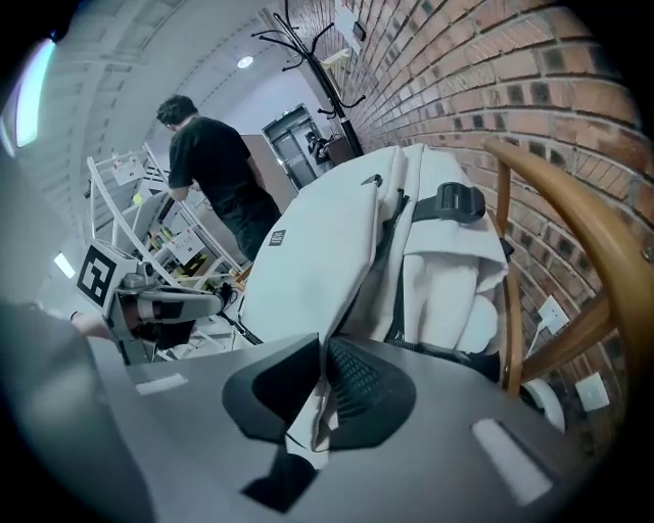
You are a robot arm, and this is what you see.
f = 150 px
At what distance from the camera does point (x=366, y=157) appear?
20.3 cm

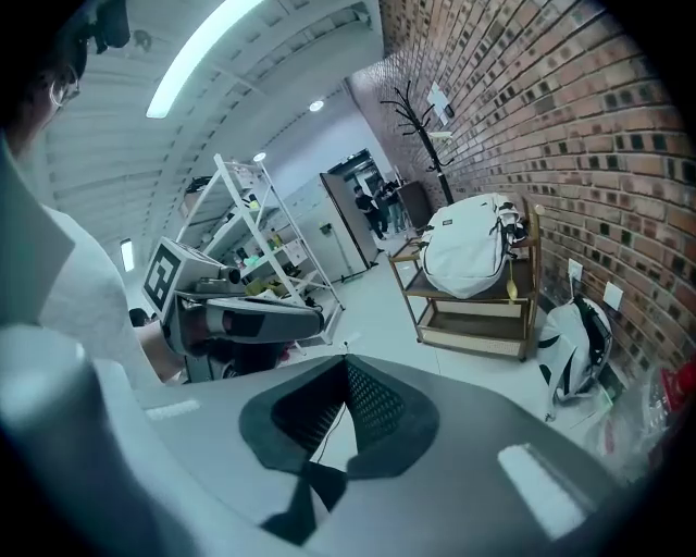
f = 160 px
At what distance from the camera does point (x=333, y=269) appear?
300.1 cm

